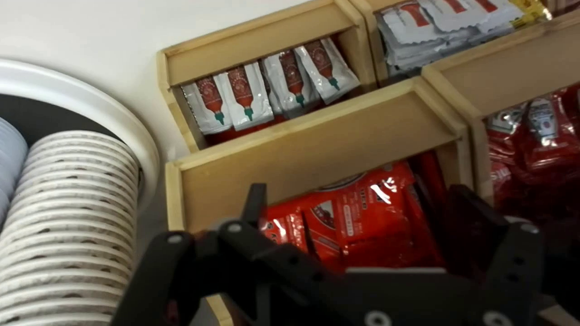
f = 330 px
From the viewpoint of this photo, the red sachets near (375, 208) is 19.6 centimeters away.
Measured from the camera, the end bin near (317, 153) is 18.4 centimeters away.
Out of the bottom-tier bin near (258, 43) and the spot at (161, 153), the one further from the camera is the spot at (161, 153).
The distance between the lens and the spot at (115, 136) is 29.8 centimeters.
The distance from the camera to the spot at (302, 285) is 8.2 centimeters.
